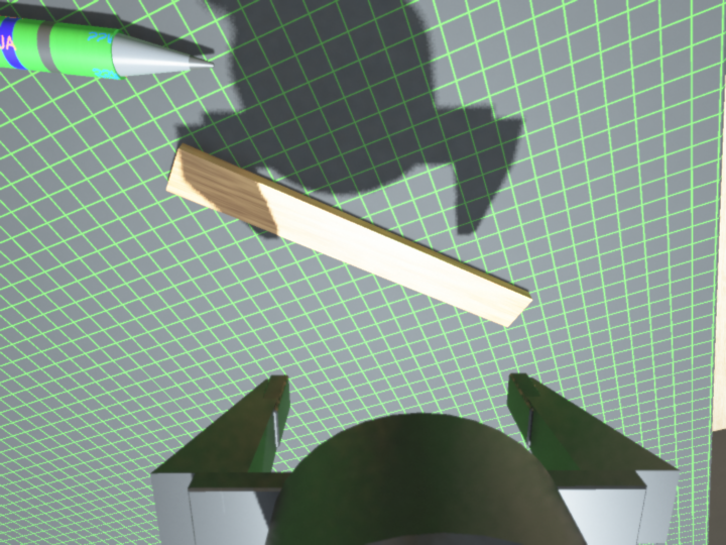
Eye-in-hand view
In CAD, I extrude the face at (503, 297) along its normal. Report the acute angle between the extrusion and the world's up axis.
About 0 degrees
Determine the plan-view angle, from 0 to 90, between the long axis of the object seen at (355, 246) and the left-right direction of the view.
About 27 degrees
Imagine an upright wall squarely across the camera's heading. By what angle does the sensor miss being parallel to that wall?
About 53 degrees
